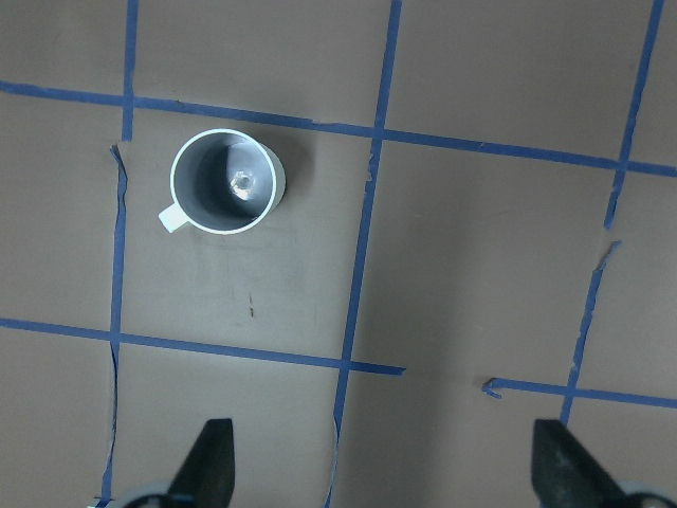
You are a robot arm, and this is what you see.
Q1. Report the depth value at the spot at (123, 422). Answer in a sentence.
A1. It's about 526 mm away.

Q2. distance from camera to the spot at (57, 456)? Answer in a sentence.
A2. It's about 533 mm away.

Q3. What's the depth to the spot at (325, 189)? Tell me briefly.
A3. 481 mm from the camera.

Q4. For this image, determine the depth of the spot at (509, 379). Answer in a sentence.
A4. The spot at (509, 379) sits about 517 mm away.

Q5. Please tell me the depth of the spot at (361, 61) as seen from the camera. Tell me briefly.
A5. 460 mm, roughly.

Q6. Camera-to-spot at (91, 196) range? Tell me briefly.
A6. About 483 mm from the camera.

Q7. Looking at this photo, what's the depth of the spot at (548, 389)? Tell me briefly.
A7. 519 mm or so.

